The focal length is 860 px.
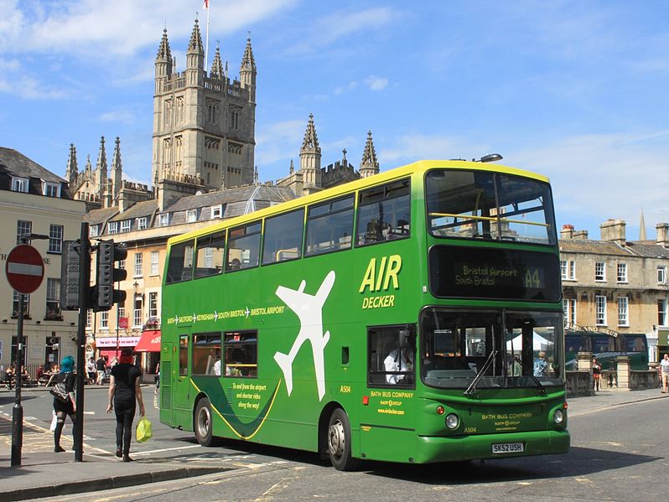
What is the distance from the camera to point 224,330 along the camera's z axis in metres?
16.6

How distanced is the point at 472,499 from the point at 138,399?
642 centimetres

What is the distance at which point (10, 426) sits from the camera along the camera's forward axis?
22.5m

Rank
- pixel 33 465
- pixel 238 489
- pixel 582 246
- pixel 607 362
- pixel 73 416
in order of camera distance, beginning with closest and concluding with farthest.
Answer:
1. pixel 238 489
2. pixel 33 465
3. pixel 73 416
4. pixel 607 362
5. pixel 582 246

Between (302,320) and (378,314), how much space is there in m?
2.27

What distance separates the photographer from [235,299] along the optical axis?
642 inches

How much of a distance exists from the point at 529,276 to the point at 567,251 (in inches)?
1970

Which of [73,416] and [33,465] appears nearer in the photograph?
[33,465]

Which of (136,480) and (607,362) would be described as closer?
(136,480)

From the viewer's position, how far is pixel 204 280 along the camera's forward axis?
1758 centimetres

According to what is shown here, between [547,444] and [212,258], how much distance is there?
8018 mm

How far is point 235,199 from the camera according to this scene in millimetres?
68998

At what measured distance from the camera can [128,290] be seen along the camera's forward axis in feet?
216

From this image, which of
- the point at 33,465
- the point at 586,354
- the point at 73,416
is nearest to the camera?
the point at 33,465

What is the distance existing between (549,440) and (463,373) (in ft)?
5.47

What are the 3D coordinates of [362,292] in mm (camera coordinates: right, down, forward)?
(415, 620, 12758)

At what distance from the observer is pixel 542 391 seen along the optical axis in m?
12.2

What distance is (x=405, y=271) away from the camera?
11844mm

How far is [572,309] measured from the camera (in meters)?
60.4

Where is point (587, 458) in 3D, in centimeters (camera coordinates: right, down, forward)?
(415, 342, 1417)

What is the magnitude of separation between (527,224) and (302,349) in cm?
425

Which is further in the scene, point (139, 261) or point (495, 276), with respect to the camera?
point (139, 261)

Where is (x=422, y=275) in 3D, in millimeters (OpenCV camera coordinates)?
(1177, 324, 11485)
